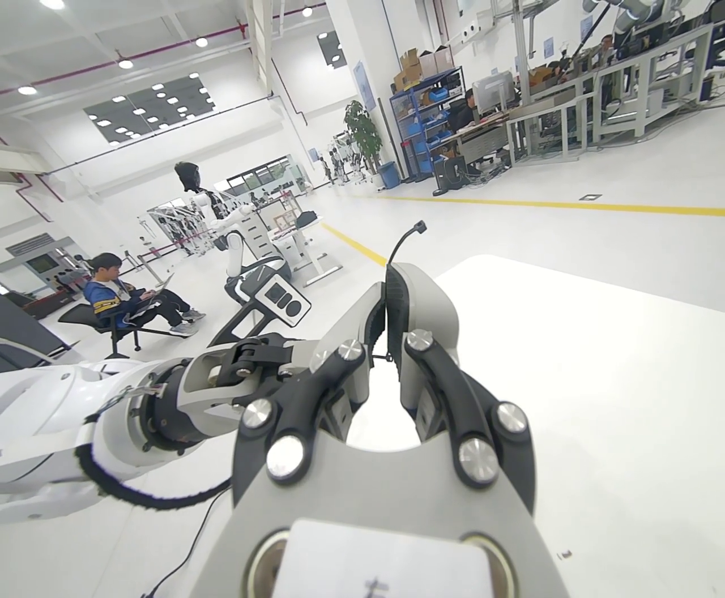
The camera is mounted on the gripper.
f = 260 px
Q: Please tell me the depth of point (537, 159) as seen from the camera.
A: 3.61 metres
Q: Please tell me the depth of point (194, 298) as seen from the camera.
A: 3.81 metres
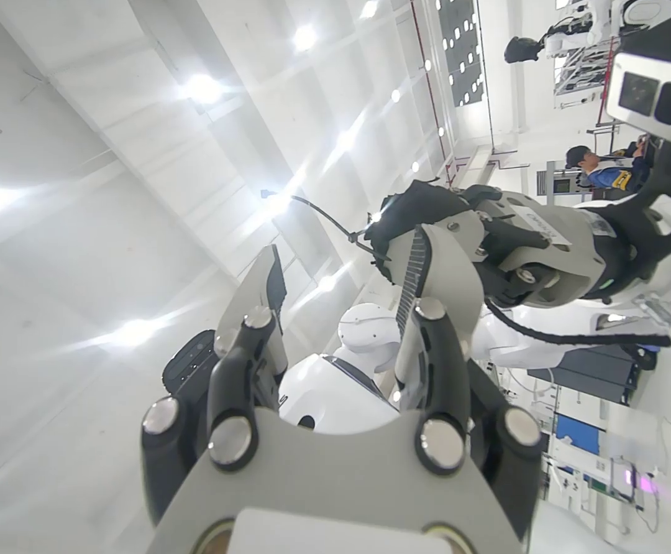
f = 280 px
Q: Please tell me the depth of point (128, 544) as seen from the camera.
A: 4.00 metres
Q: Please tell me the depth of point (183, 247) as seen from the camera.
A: 4.25 metres
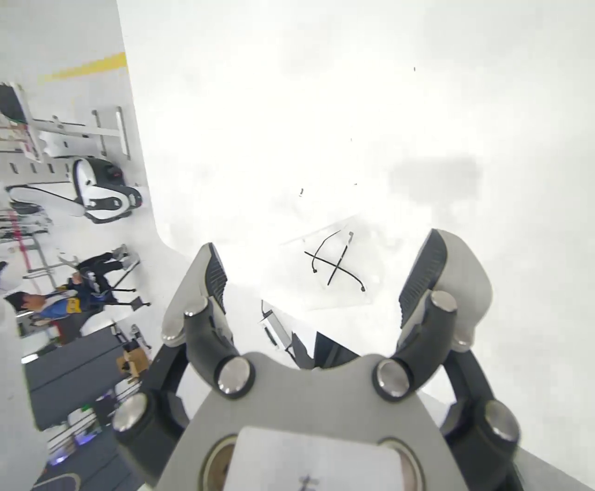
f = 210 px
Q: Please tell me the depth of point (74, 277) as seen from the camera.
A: 2.42 metres
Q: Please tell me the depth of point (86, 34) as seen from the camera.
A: 1.97 metres
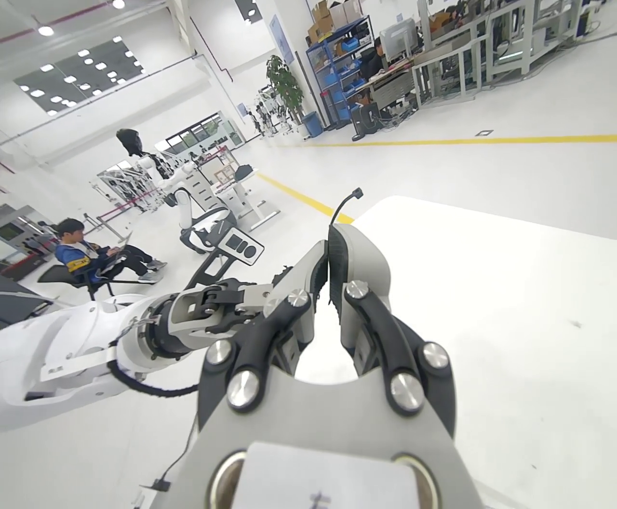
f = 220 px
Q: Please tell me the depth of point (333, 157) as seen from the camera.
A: 3.58 metres
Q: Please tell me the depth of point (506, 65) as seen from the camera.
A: 2.97 metres
